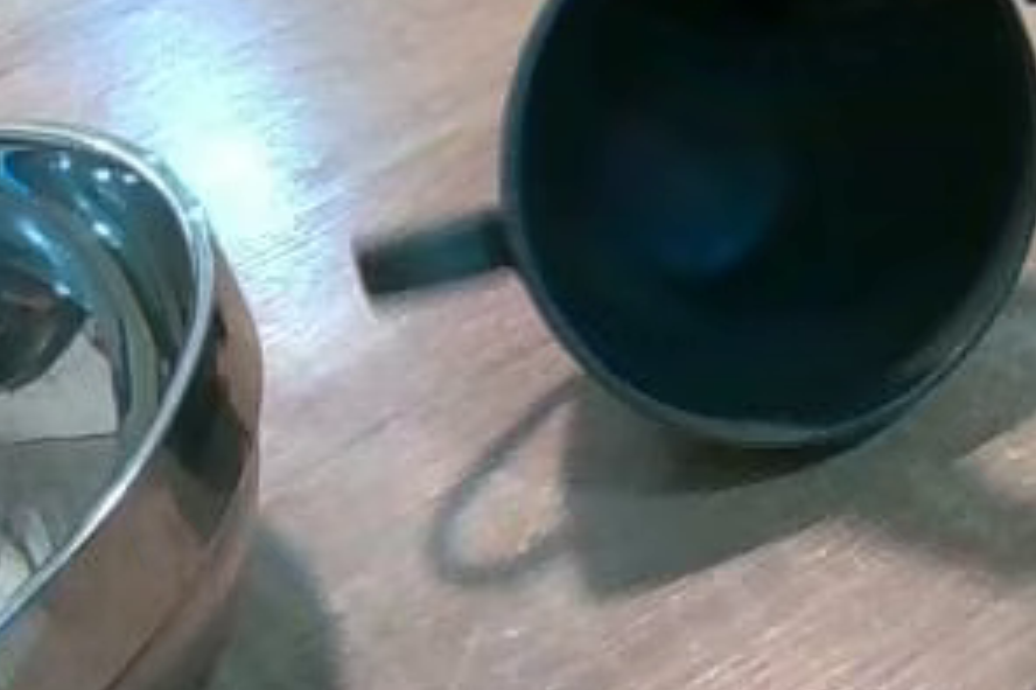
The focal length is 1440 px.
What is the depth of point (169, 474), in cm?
21.0
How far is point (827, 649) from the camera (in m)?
0.24
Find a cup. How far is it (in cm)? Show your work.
Pixel: (778, 159)
Opposite edges: (520, 72), (1011, 287)
Span in the image = √((1011 - 520)² + (287 - 72)²) = 536 px
Physical span ≈ 9.5 cm
Depth = focal length · physical span / span in the image = 1440 · 9.5 / 536 = 25.5 cm
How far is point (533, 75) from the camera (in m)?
0.24
